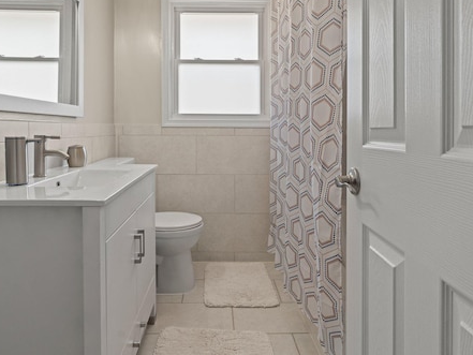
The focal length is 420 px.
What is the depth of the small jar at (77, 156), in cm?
215.1
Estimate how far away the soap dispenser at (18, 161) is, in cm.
153.4
